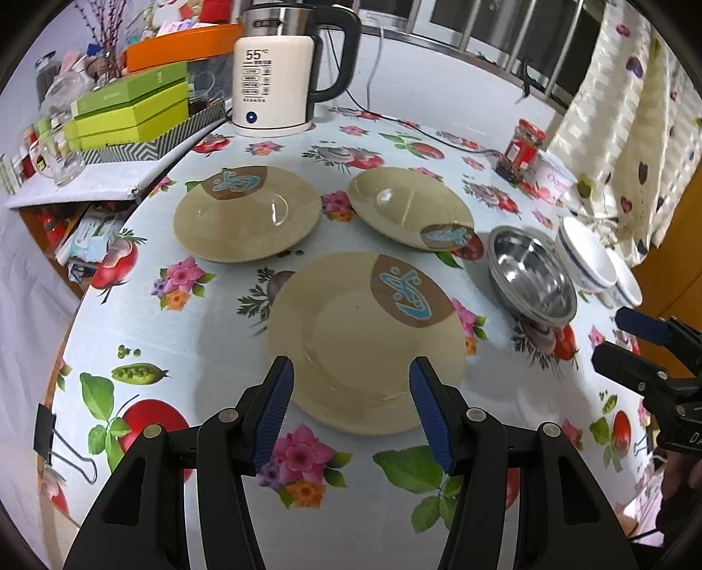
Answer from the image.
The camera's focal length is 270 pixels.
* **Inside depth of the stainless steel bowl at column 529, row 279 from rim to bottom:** 4 centimeters
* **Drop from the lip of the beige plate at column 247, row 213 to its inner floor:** 1 centimeter
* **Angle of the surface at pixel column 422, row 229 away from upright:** 72 degrees
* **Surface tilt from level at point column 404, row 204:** 6 degrees
